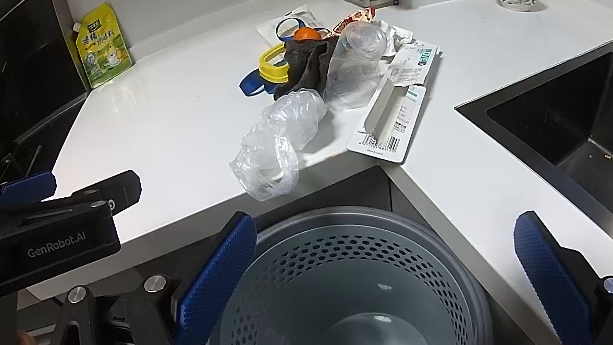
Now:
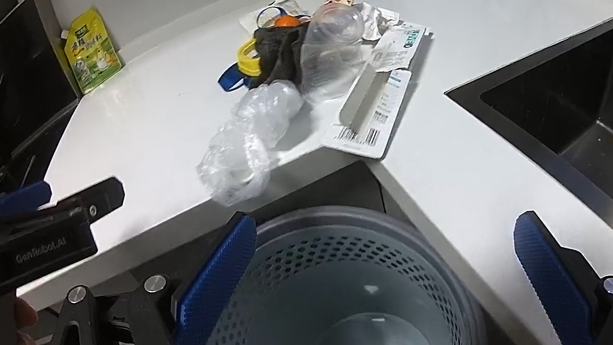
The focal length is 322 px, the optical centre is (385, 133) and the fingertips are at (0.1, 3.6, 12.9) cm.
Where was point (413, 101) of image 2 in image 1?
[426, 113]
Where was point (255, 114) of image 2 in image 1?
[288, 118]
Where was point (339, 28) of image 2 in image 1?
[365, 44]
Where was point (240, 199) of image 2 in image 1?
[272, 195]
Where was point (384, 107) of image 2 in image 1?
[403, 118]
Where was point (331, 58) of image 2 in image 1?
[353, 71]
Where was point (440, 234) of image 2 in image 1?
[458, 233]
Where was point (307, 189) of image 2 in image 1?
[328, 189]
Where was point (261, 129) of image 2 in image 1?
[292, 132]
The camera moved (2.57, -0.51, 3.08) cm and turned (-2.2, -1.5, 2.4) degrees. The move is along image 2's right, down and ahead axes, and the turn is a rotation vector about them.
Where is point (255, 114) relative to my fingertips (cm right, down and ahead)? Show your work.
Match in image 1: (288, 118)
Lens distortion: too large to triangulate
Depth ≈ 25.2 cm
Right of the camera ≈ -10.8 cm
Down from the camera ≈ -1.6 cm
Offset = (right, down, depth) - fingertips = (-10.8, -1.6, 25.2) - (0.1, 3.6, 12.9) = (-10.9, -5.2, 12.3) cm
Is that point where the fingertips would close? no
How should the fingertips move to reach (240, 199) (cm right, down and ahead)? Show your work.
Match in image 1: (272, 195)
Lens distortion: too large to triangulate
Depth ≈ 22.7 cm
Right of the camera ≈ -11.2 cm
Down from the camera ≈ 5.1 cm
Offset = (right, down, depth) - fingertips = (-11.2, 5.1, 22.7) - (0.1, 3.6, 12.9) = (-11.3, 1.5, 9.8) cm
Is that point where the fingertips would close? no
